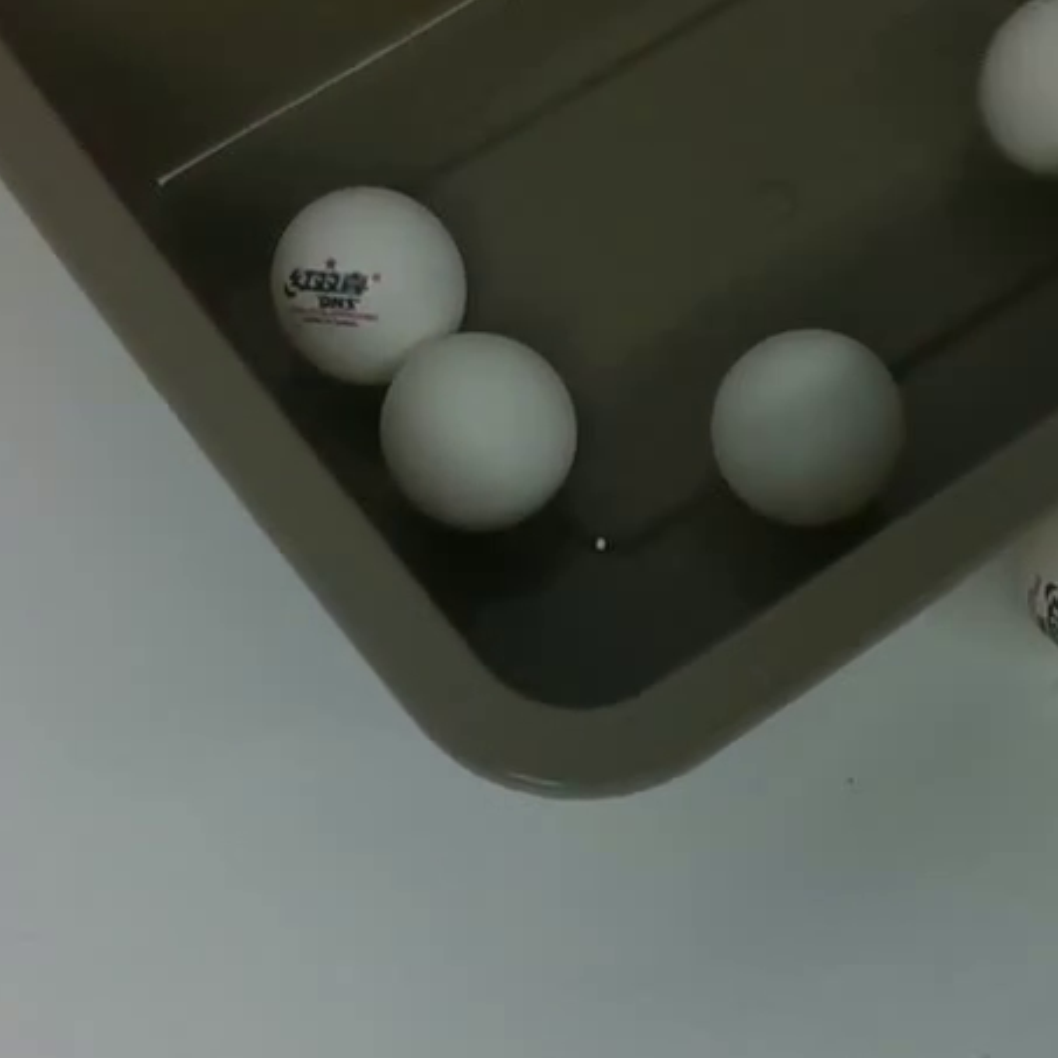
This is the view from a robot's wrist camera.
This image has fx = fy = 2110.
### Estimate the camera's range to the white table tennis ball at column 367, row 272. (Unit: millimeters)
Approx. 426mm

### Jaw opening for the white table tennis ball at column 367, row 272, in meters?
Approx. 0.039m

